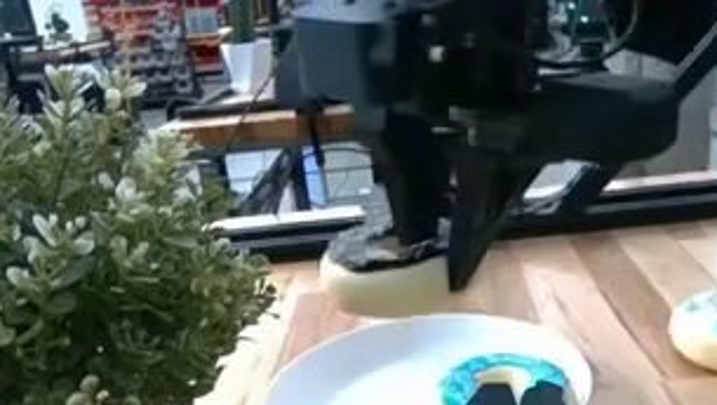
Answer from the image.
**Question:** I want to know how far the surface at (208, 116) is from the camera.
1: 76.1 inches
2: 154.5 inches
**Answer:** 1

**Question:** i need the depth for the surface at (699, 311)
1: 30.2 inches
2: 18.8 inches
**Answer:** 2

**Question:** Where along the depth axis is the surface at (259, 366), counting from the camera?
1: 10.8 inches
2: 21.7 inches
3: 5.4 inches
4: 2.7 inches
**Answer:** 2

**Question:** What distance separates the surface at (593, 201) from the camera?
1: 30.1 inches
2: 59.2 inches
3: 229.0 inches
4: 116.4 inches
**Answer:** 1

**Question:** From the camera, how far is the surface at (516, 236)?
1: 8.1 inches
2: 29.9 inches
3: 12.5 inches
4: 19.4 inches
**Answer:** 2

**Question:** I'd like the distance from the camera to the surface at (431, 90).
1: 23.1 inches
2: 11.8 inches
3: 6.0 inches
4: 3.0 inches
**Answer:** 2

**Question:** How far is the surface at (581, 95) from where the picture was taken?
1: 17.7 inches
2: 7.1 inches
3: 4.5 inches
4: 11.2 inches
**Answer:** 4

